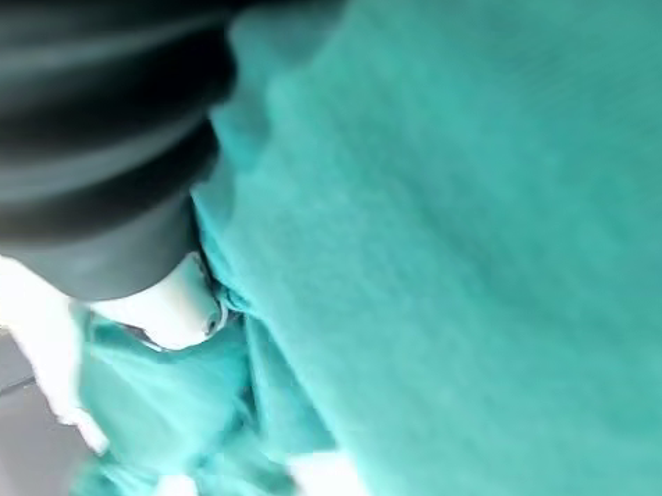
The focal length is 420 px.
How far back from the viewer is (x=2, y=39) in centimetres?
7.7

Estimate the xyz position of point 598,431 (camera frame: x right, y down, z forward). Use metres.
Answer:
(0.056, 0.038, 0.088)

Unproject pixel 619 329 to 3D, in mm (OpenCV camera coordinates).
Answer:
(57, 17, 87)

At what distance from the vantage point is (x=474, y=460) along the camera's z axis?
6.7 centimetres

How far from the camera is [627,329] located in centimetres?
8.6

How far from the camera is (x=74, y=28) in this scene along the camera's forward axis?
8.2 cm

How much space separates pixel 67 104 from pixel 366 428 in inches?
4.19

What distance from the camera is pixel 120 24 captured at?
0.09 meters

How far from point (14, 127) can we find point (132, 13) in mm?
37

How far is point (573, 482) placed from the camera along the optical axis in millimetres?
90

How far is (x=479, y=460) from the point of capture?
6.7 centimetres

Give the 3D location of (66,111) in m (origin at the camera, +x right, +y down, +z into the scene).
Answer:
(-0.059, -0.030, 0.094)

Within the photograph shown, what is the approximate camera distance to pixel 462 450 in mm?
100

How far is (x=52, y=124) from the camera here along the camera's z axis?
9.2 centimetres
